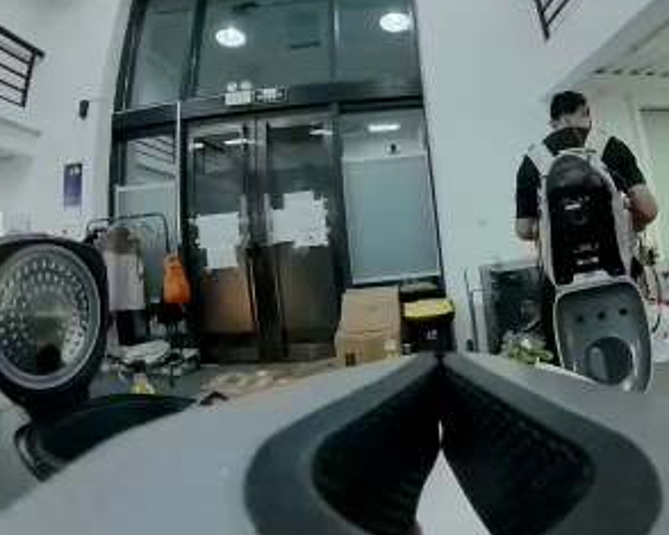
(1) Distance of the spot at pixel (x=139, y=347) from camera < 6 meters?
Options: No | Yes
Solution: Yes
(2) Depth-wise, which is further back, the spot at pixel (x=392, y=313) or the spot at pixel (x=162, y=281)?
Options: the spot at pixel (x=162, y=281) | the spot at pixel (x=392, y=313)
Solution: the spot at pixel (x=162, y=281)
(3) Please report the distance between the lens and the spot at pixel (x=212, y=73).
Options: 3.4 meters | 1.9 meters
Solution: 3.4 meters
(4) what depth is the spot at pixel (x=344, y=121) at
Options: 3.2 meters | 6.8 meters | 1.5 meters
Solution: 3.2 meters
